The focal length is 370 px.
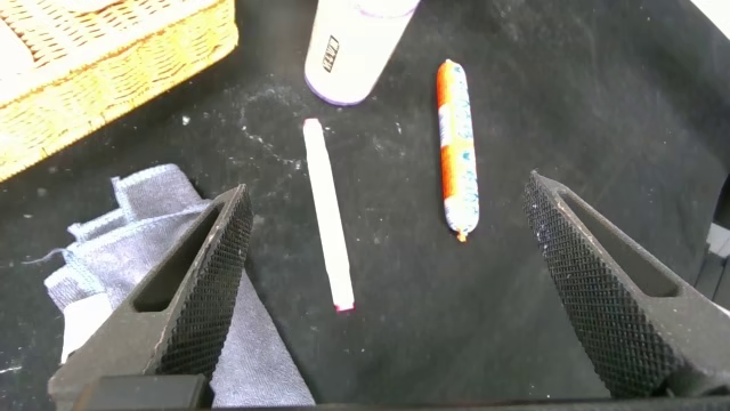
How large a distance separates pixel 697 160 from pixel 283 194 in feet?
1.655

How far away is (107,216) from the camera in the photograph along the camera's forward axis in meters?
0.232

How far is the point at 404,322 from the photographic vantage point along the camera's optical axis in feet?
0.918

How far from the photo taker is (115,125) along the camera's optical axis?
10.45 inches

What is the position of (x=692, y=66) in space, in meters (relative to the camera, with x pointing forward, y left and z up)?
(0.506, -0.464, 0.190)

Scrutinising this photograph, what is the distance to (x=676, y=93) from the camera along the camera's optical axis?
0.477 meters

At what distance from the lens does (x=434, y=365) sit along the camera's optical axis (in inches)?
10.84

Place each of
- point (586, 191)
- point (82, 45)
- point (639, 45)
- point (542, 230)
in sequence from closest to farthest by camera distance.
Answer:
point (542, 230), point (82, 45), point (586, 191), point (639, 45)

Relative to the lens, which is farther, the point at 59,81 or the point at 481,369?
the point at 481,369

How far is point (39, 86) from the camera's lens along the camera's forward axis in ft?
0.654

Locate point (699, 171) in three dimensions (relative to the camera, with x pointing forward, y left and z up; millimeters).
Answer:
(444, -416, 39)

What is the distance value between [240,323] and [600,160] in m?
0.398

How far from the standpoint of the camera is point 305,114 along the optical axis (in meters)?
0.313

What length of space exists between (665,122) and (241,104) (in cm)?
50.2

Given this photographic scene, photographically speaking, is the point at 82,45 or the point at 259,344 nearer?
the point at 259,344

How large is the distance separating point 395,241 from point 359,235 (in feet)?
0.099

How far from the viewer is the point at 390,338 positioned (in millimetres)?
273

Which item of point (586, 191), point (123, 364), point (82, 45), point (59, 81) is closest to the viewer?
point (123, 364)

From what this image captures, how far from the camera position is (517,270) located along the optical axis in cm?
32.4

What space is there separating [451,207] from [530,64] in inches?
9.00

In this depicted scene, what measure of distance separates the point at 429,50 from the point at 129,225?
31.4 cm

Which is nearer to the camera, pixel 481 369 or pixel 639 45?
pixel 481 369

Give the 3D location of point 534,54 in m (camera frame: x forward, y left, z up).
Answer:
(0.422, -0.204, 0.173)
